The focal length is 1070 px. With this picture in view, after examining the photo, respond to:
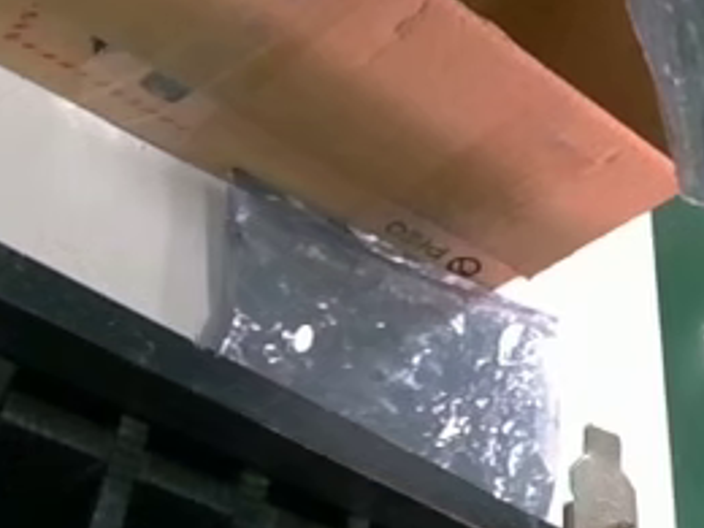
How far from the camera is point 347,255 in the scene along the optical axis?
0.542 m

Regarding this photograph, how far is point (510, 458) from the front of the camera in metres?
0.568

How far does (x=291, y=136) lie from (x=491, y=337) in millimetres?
171

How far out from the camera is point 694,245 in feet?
7.995

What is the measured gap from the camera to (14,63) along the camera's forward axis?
1.600 ft

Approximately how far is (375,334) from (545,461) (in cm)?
12.9

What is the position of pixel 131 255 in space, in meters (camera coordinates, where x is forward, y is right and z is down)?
(0.496, -0.095, -0.004)

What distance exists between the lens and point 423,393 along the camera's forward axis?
545 mm

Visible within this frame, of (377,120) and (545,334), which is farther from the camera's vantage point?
(545,334)

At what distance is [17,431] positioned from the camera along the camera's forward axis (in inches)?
11.41

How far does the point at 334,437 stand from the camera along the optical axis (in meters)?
0.319

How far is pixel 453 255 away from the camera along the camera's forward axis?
0.581 metres

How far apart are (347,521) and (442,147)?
0.212 m

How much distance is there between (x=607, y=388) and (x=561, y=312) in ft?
0.189

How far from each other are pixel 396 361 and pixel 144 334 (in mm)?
265

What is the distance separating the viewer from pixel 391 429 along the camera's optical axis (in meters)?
0.522

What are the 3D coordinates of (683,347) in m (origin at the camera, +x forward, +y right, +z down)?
(2.222, 0.714, 0.184)

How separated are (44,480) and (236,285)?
0.203 m

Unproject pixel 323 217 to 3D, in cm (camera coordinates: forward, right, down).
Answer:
(54.8, -1.2, -2.4)
